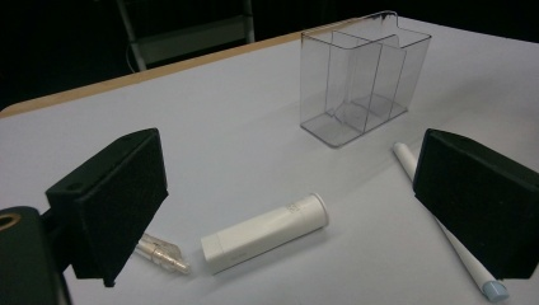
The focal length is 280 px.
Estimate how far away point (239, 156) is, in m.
0.281
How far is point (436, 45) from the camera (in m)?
0.504
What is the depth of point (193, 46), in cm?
181.8
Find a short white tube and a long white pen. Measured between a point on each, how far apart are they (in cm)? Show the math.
Short white tube: at (252, 238), depth: about 18.4 cm
Long white pen: at (492, 289), depth: about 16.1 cm
Difference in the image plane: about 14.4 cm
Depth difference = 18.4 - 16.1 = 2.3 cm
Straight-line distance = sqrt(difference in the image plane^2 + depth difference^2) = sqrt(14.4^2 + 2.3^2) = 14.6 cm
